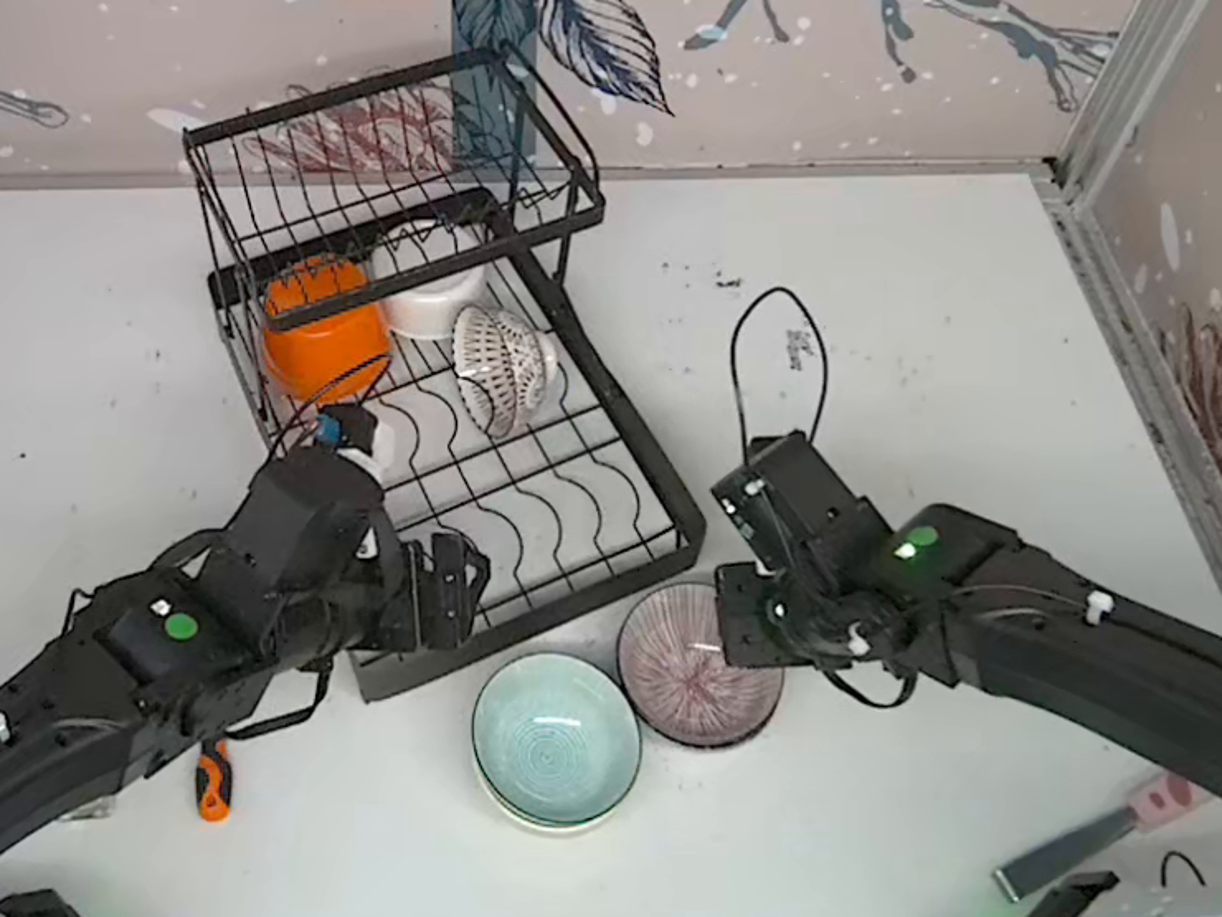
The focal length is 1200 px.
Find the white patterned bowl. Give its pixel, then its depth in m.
(492, 364), 1.046 m
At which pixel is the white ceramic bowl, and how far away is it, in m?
(438, 306), 1.047 m
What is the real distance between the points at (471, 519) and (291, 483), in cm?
38.0
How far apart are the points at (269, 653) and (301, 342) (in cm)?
41.9
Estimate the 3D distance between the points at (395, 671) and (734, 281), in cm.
49.5
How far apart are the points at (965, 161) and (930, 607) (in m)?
0.823
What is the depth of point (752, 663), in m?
0.763
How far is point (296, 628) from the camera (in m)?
0.641
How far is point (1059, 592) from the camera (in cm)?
55.5
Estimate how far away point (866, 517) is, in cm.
67.7
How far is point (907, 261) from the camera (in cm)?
116.7
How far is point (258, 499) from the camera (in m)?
0.608
